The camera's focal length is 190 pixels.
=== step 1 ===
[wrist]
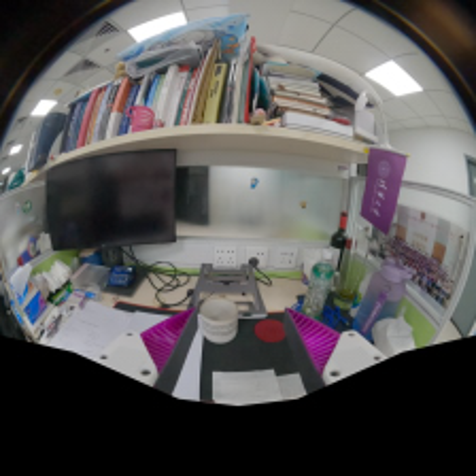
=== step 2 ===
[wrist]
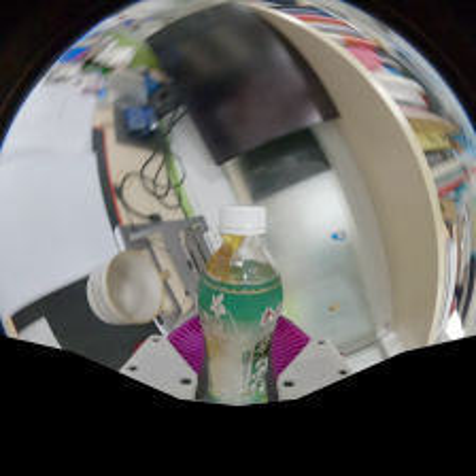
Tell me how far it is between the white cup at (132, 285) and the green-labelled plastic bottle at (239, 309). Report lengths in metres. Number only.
0.215

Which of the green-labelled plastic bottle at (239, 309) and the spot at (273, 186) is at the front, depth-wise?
green-labelled plastic bottle at (239, 309)

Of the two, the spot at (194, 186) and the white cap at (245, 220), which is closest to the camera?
white cap at (245, 220)

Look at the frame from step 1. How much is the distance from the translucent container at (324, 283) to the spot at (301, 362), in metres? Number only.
0.355

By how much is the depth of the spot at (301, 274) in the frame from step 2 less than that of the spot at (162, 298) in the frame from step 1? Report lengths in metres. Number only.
0.088

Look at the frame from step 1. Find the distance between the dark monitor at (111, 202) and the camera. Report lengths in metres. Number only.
0.502

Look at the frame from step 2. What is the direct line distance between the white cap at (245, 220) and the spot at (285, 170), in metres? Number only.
0.384

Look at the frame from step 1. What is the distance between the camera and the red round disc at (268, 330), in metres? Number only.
0.439

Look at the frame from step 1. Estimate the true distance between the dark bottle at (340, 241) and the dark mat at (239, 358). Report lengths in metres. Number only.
0.518

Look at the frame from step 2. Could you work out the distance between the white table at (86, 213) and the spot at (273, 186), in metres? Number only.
0.410

